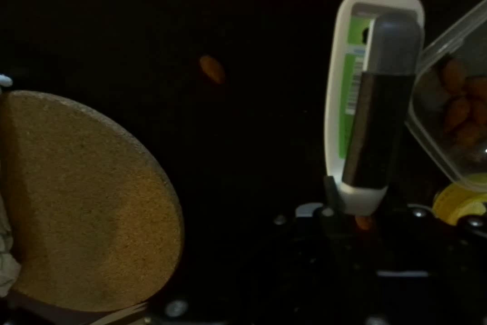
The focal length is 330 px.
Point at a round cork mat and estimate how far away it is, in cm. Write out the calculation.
Pixel: (104, 204)
Opposite edges: (6, 203), (177, 196)
Size in pixels = √((177 - 6)² + (203 - 196)²) = 171 px
True size ≈ 12.4 cm
Distance from the camera = focal length · true size / size in pixels = 330 · 12.4 / 171 = 23.9 cm
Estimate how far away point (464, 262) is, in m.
0.094
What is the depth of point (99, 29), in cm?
19.2
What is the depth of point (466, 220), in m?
0.121
